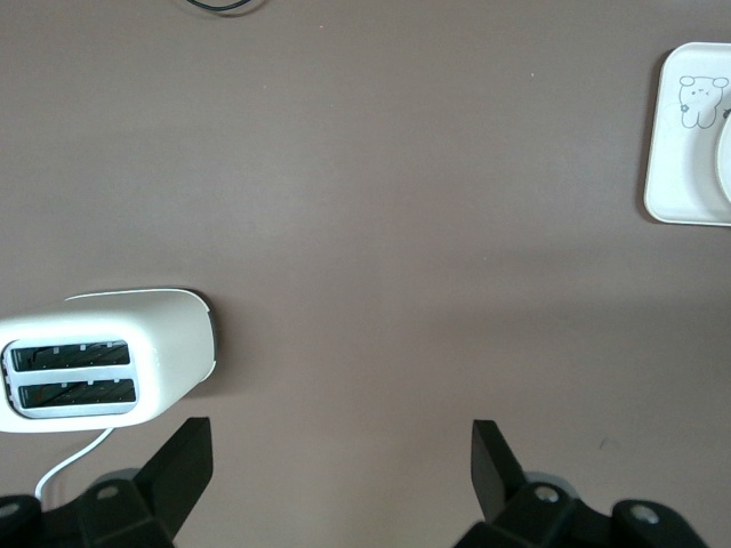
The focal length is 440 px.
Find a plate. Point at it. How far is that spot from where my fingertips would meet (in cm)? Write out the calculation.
Where the fingertips would meet: pixel (341, 446), depth ≈ 16.4 cm
Plate: pixel (687, 170), depth ≈ 56.8 cm
Forward = object depth - fingertip depth = 56.8 - 16.4 = 40.4 cm
Right of the fingertips ≈ 42.2 cm
Down from the fingertips ≈ -20.2 cm
Total distance = sqrt(forward^2 + right^2 + down^2) = sqrt(40.4^2 + 42.2^2 + (-20.2)^2) = 61.8 cm
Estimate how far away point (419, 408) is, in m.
0.623
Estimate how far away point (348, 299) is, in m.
0.607
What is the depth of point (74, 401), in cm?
48.7
